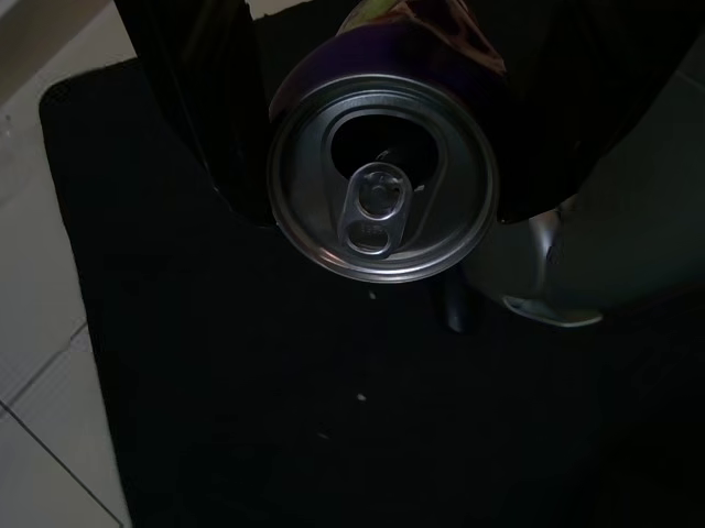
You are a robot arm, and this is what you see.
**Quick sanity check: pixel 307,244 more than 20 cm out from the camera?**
no

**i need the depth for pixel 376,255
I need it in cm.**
8.8 cm

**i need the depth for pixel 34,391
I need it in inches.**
23.9 in

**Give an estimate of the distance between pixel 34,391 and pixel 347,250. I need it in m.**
0.704 m

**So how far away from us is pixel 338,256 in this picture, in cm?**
9.7 cm

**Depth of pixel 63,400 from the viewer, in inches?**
23.9 in

